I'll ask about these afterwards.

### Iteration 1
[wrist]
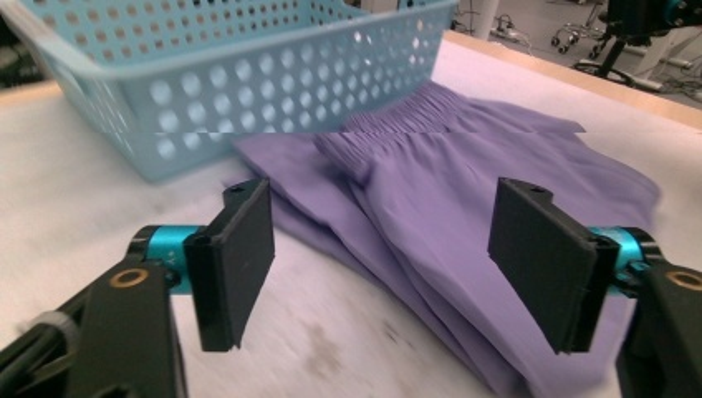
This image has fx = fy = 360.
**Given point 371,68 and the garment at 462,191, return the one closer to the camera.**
I'd say the garment at 462,191.

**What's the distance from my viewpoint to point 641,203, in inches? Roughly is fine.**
It's roughly 9 inches from the lens.

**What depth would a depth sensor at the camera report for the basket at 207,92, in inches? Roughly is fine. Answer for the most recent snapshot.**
Roughly 8 inches from the viewpoint.


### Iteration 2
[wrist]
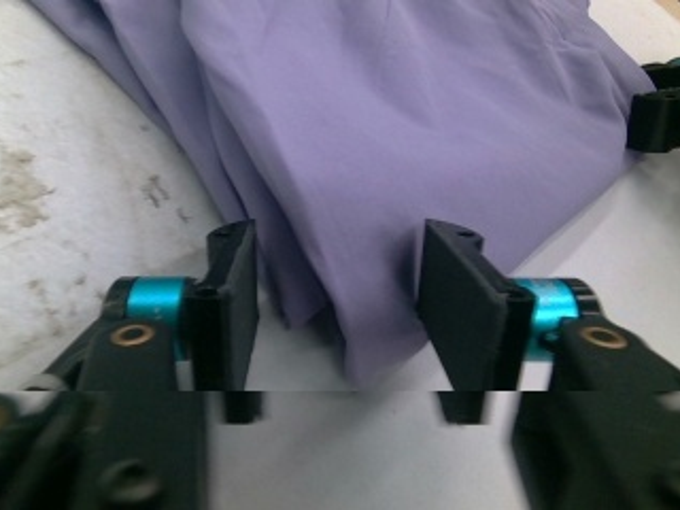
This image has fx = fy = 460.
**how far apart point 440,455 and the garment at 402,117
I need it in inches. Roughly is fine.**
Approximately 4 inches.

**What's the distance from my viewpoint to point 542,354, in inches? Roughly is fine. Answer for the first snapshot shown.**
The camera is 6 inches from point 542,354.

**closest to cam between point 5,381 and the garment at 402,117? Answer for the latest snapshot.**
The closer one is point 5,381.

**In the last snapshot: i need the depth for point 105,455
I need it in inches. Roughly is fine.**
It's about 2 inches away.

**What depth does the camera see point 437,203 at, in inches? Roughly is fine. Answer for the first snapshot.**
8 inches from the camera.

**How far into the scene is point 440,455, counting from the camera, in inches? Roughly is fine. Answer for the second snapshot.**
The camera is 4 inches from point 440,455.

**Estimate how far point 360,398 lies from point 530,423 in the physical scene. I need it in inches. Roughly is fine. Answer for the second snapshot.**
Best guess: 2 inches.

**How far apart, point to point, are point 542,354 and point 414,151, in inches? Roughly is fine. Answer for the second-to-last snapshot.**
The distance is about 5 inches.

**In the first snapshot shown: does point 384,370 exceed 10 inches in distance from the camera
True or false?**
False.

